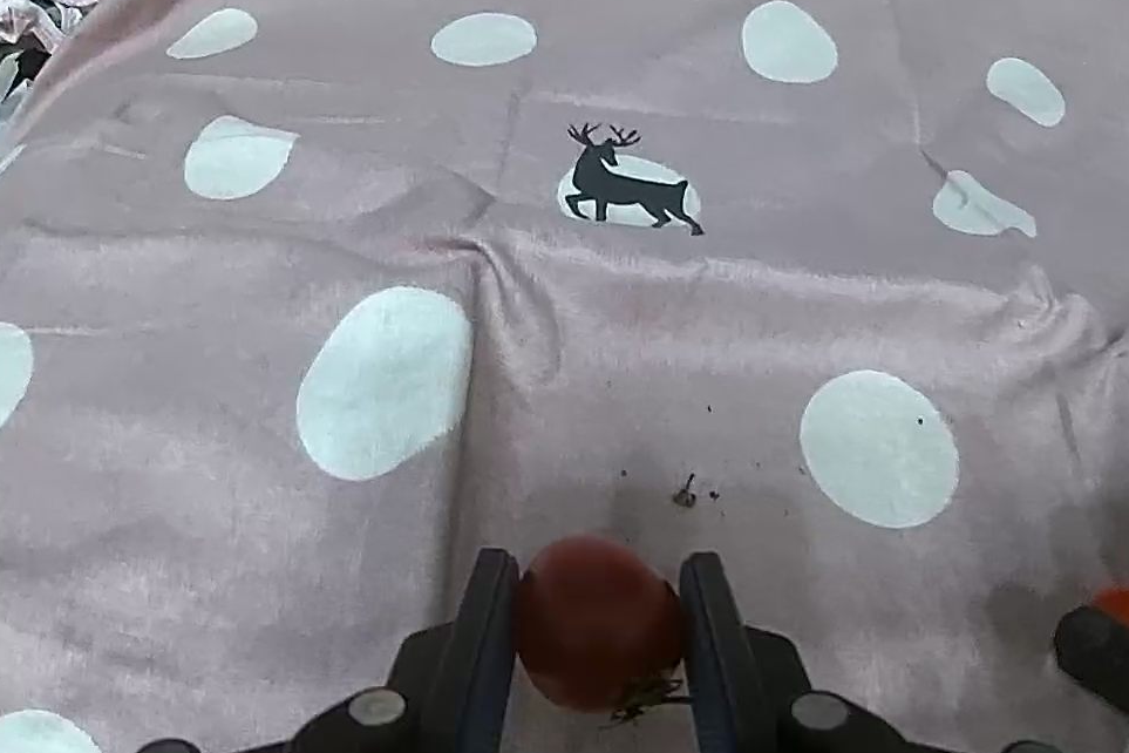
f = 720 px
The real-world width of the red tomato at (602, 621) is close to 1.0 in.
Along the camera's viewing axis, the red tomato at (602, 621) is 4.2 in out.
